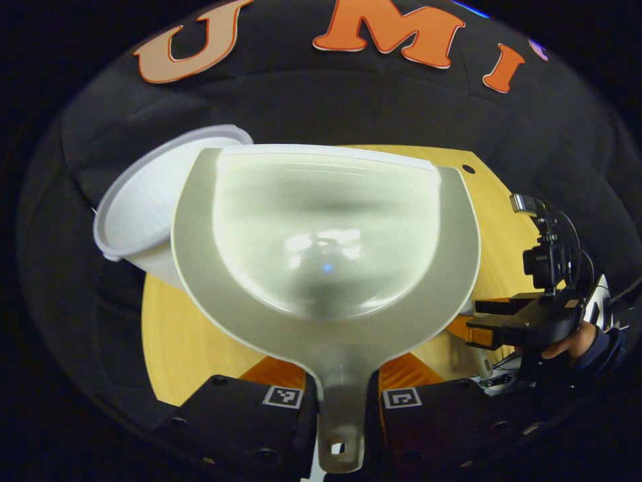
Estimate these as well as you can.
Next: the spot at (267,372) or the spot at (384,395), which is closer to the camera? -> Comparing the spot at (267,372) with the spot at (384,395), the nearer to the camera is the spot at (384,395).
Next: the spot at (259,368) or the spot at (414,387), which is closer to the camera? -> Comparing the spot at (259,368) with the spot at (414,387), the nearer to the camera is the spot at (414,387).
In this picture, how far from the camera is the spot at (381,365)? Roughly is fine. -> Relative to the camera, the spot at (381,365) sits at a depth of 85 mm.
